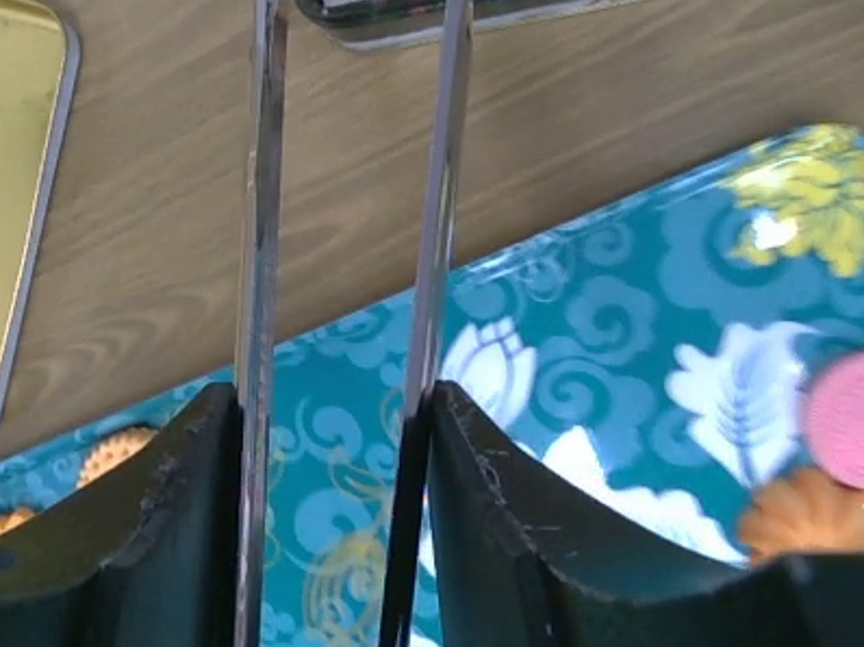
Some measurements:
Is the orange cookie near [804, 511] in the direction the gripper goes when it moves left in the camera image?
=> No
To look directly at the orange cookie, should a person sharing the camera's viewpoint turn left or right?
=> Right
